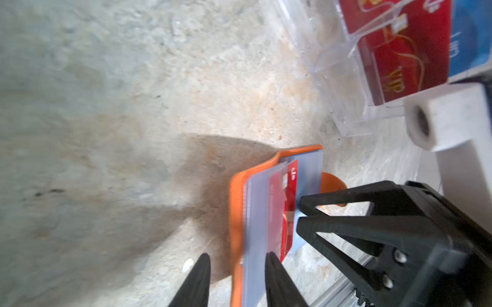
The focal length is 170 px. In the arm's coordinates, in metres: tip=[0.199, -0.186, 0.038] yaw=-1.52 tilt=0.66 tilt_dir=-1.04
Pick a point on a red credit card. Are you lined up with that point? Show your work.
Red credit card: pixel (291, 189)
Where the gripper would land, going straight down: (232, 259)
Error right in the picture ~ 0.071 m
Error up in the picture ~ 0.020 m
Picture right, in the arm's axes = (cos(yaw), sin(yaw)) = (cos(-1.52), sin(-1.52)) = (0.051, -0.999)
Picture up, in the arm's axes = (-sin(yaw), cos(yaw)) = (0.999, 0.051)
Move = error right * picture right + error up * picture up = 0.071 * (0.051, -0.999) + 0.020 * (0.999, 0.051) = (0.024, -0.070) m
New position = tip + move = (0.199, -0.186) + (0.024, -0.070) = (0.223, -0.256) m
Length of the move = sqrt(0.024**2 + (-0.070)**2) = 0.074 m
Lined up (within 0.02 m)? 0.074 >= 0.02, so no
